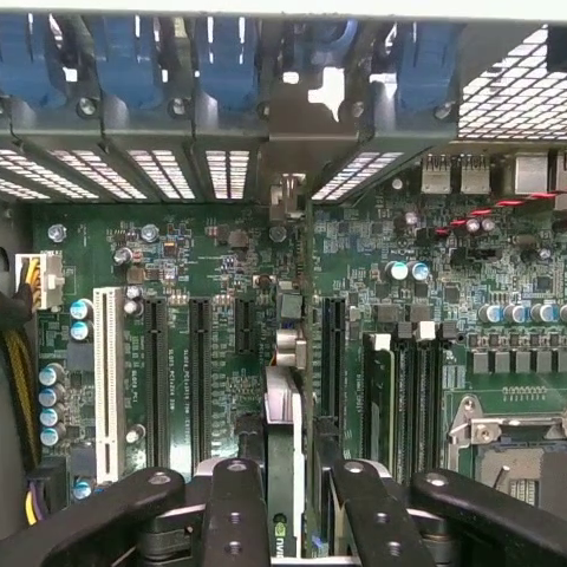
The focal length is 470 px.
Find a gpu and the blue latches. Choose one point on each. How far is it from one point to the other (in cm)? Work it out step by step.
Gpu: at (284, 415), depth ≈ 13.6 cm
Blue latches: at (226, 54), depth ≈ 8.9 cm
Gap across the image ≈ 8.3 cm
Depth gap = 13.6 - 8.9 = 4.7 cm
Straight-line distance = √(gap across the image² + depth gap²) = √(8.3² + 4.7²) = 9.5 cm
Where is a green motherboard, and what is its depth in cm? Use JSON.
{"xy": [189, 255], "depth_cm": 21.3}
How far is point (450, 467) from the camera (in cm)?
22.1
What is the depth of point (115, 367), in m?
0.201
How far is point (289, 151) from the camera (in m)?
0.120
